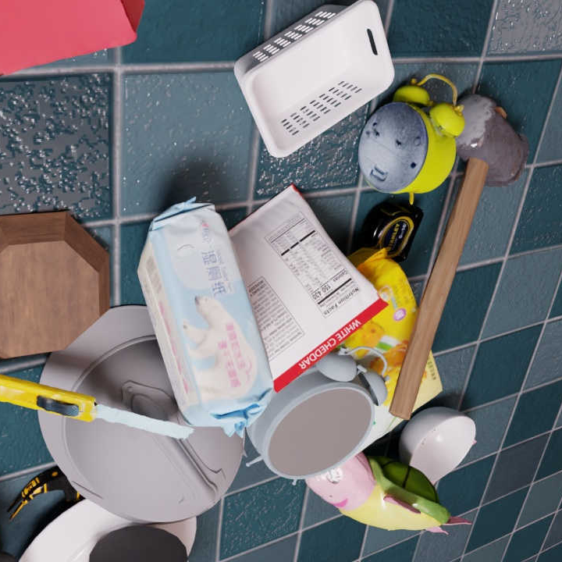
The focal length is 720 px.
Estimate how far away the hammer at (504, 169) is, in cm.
71.0
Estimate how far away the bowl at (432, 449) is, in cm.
96.9
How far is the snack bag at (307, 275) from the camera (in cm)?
65.1
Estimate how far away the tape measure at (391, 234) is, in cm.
74.1
